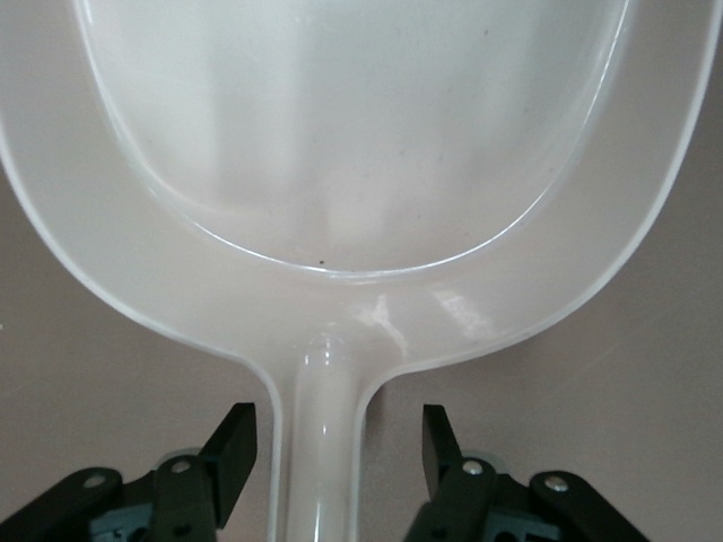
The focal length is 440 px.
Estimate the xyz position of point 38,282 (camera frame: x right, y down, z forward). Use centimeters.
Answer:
(-15.0, 0.3, 20.0)

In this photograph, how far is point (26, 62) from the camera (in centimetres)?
14.3

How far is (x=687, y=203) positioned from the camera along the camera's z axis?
0.18 m

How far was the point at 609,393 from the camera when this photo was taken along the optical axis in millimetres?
208

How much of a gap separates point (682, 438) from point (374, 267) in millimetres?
175

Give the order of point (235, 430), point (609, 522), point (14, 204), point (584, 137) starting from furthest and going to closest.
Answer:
point (14, 204)
point (584, 137)
point (235, 430)
point (609, 522)

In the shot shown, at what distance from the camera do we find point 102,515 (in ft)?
0.33

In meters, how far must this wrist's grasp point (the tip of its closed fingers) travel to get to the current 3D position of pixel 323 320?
0.05

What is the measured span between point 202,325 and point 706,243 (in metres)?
0.21

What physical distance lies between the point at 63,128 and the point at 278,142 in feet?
0.25

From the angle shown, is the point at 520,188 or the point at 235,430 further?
the point at 520,188

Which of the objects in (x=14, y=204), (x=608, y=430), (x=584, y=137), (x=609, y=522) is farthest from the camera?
(x=608, y=430)

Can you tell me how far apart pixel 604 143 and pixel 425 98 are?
0.07m

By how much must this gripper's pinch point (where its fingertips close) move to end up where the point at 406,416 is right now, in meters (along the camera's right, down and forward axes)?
(0.030, 0.006, 0.050)

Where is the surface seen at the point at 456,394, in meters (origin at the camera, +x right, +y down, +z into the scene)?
(0.044, 0.057, 0.210)

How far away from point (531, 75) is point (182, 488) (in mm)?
180

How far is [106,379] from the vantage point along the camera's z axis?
213 millimetres

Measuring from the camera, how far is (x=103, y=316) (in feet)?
0.67

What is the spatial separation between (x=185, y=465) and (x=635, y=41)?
197 mm

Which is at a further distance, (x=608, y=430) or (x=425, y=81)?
(x=608, y=430)

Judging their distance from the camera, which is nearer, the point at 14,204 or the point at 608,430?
the point at 14,204

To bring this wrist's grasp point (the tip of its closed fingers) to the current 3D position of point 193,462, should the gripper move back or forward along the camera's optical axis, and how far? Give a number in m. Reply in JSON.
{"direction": "back", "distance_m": 0.049}

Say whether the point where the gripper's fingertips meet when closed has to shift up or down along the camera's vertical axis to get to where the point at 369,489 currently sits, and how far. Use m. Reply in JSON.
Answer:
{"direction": "down", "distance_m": 0.049}

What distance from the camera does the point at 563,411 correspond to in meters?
0.21

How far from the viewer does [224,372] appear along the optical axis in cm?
21.0

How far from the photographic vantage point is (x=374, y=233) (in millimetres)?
190

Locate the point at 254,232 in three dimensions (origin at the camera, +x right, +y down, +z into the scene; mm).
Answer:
(-48, -19, 190)
